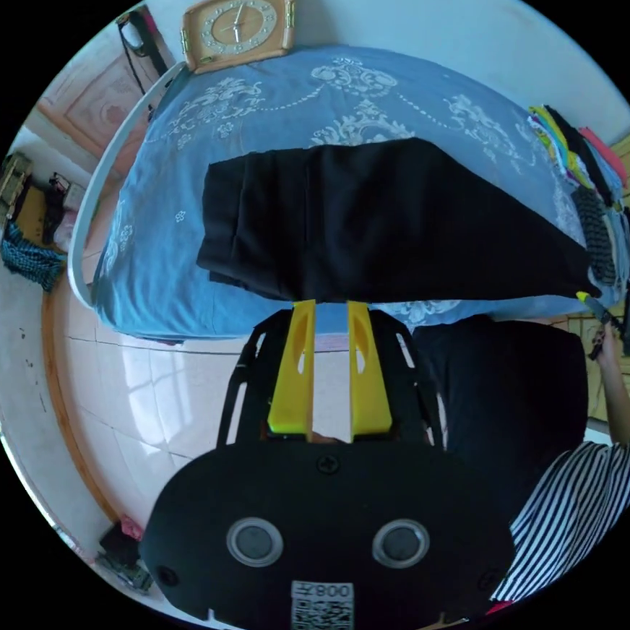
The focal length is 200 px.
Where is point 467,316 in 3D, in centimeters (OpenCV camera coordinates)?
(35.4, 0.6, 39.2)

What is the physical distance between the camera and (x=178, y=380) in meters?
1.13

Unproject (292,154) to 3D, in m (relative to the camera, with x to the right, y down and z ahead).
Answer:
(-0.050, -0.320, 0.330)

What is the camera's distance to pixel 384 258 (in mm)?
331

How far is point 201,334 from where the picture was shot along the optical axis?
416 millimetres

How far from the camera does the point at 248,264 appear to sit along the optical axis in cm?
32.0

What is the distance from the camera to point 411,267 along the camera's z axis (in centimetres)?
33.3

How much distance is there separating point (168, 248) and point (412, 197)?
54.7cm

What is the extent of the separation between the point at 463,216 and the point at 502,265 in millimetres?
146

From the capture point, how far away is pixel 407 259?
0.33 m

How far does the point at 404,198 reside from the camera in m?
0.33

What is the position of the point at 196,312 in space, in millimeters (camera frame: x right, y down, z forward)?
(-256, -4, 398)

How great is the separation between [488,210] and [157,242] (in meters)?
0.81

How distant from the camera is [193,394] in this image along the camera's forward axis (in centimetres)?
112.7

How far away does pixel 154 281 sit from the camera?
0.39 metres

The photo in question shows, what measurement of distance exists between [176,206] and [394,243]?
20.34 inches

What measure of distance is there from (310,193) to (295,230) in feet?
0.26

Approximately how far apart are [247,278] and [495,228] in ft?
1.79
